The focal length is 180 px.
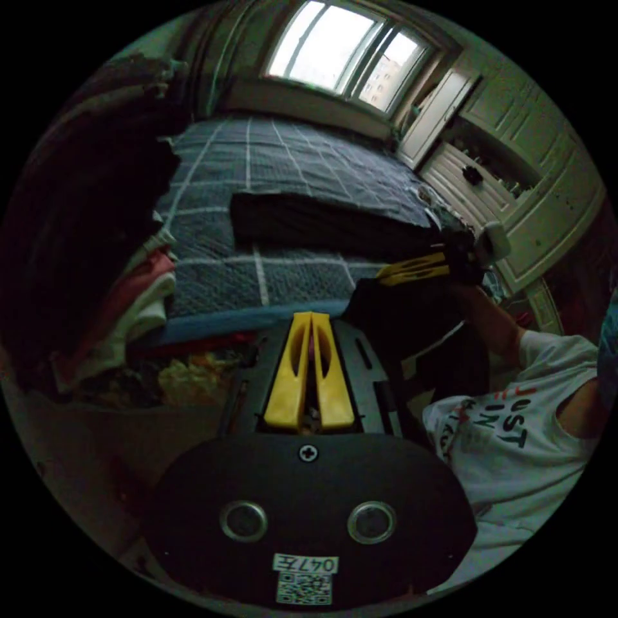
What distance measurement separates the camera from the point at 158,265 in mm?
267

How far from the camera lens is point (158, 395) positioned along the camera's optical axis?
0.243m

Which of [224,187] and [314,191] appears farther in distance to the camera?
[314,191]

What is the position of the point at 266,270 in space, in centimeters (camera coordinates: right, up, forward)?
(-9.9, 9.7, 38.8)

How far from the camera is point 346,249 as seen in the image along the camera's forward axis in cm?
52.3

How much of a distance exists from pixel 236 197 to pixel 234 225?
13.2cm

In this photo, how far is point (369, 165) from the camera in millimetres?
1238

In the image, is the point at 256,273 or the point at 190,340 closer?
the point at 190,340

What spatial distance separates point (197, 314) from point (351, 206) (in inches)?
27.50

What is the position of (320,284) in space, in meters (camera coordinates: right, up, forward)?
(0.021, 0.071, 0.428)

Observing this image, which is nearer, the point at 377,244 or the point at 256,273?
the point at 256,273

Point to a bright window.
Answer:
(347, 55)

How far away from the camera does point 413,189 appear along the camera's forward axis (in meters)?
1.238

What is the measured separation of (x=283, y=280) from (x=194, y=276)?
194 millimetres

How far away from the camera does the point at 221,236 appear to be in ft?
1.297

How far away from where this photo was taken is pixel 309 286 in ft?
1.358

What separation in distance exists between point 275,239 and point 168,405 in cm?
44.5

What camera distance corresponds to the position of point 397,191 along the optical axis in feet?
3.641
